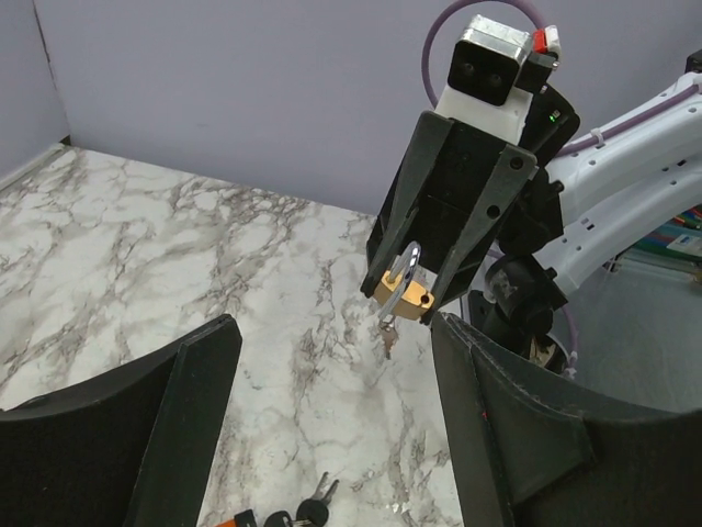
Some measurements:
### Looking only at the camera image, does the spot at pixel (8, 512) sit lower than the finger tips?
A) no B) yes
B

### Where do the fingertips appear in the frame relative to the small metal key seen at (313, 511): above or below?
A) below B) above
B

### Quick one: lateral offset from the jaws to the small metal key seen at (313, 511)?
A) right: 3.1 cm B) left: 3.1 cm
B

